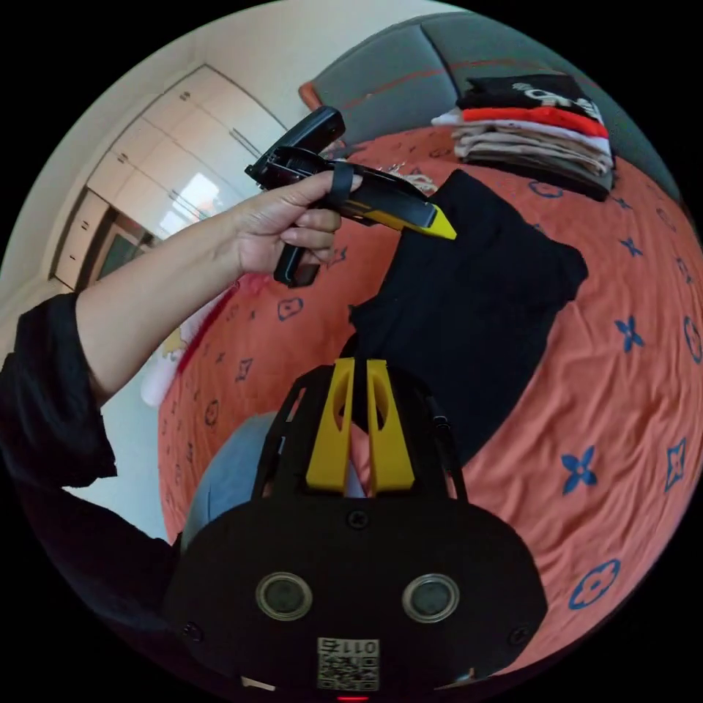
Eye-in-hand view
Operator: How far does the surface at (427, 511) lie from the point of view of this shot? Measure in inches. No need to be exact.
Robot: 2 in
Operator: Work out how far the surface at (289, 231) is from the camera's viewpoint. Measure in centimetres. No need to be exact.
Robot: 15 cm
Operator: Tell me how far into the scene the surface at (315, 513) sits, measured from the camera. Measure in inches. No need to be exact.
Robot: 2 in
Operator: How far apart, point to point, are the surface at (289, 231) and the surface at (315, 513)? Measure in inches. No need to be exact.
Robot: 7 in
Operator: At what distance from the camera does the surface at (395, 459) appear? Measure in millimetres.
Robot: 65 mm
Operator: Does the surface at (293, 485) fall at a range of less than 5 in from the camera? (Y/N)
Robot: Y
